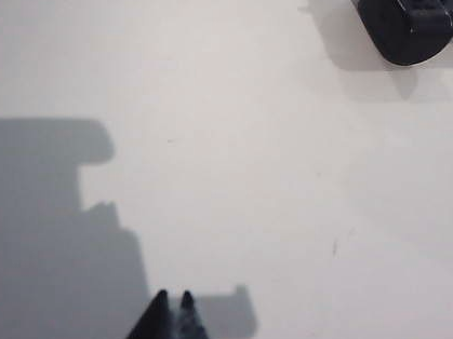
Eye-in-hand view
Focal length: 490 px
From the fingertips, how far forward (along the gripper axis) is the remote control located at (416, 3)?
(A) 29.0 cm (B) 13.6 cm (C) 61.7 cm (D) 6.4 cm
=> A
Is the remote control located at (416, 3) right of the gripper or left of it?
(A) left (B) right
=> B
